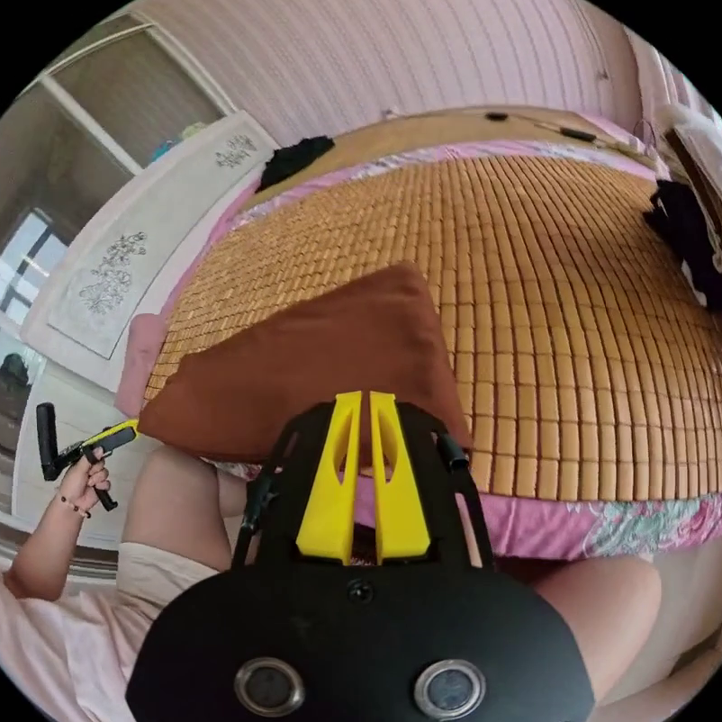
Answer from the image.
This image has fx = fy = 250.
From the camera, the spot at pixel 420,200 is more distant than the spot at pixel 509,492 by 31.6 cm.
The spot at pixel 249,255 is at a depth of 74.7 cm.
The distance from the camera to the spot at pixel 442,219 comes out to 46.2 cm.
